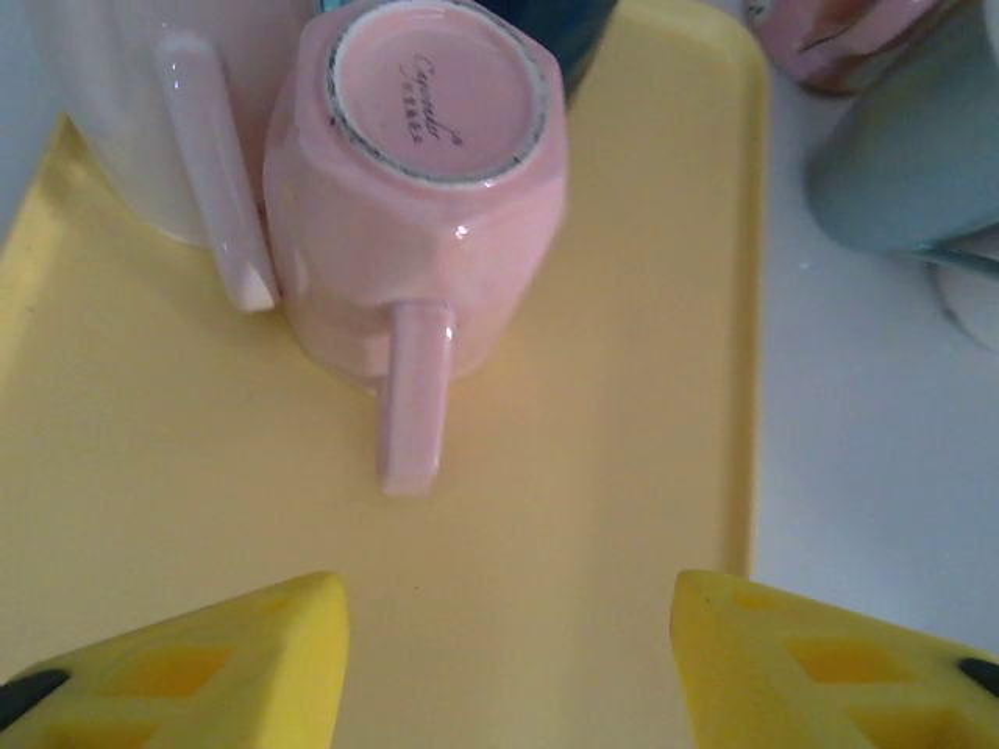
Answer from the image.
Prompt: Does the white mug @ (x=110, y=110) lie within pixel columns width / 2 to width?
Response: No.

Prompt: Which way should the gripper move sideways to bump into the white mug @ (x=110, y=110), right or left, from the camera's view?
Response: Left.

